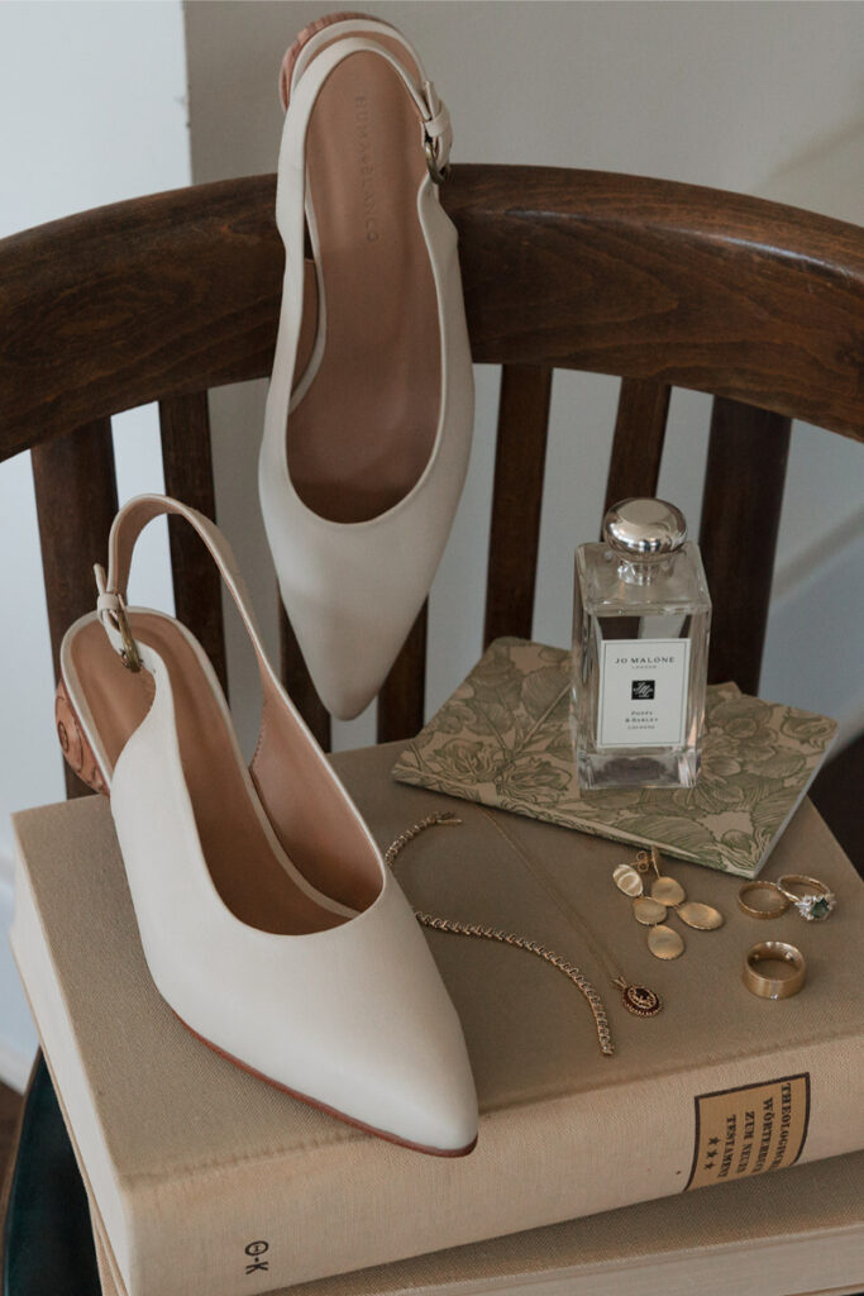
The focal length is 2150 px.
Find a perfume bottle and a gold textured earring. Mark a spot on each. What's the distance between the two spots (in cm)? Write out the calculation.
Perfume bottle: pixel (639, 649), depth ≈ 84.1 cm
Gold textured earring: pixel (662, 905), depth ≈ 81.4 cm
Gap in the image plane ≈ 9.7 cm
Depth gap = 84.1 - 81.4 = 2.7 cm
Total distance = sqrt(gap in the image plane^2 + depth gap^2) = sqrt(9.7^2 + 2.7^2) = 10.1 cm
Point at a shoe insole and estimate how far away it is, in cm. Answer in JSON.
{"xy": [366, 300], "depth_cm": 91.6}
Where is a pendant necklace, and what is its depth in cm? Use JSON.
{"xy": [612, 970], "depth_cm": 78.9}
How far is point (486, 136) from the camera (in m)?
1.157
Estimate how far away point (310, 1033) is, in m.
0.693
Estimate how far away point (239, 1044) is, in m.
0.716
